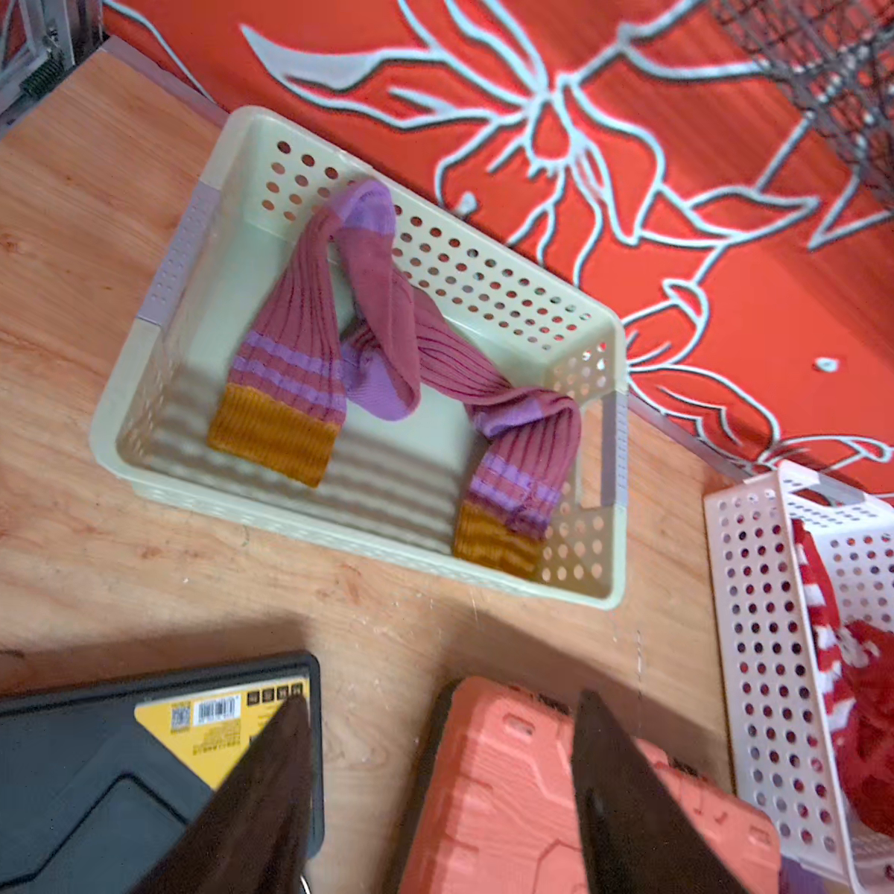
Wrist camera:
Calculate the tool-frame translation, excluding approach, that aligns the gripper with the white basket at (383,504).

Shift 3.7 cm left and 10.4 cm down.

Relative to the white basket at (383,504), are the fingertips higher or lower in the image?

The fingertips are lower in the image.

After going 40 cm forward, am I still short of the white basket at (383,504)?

No

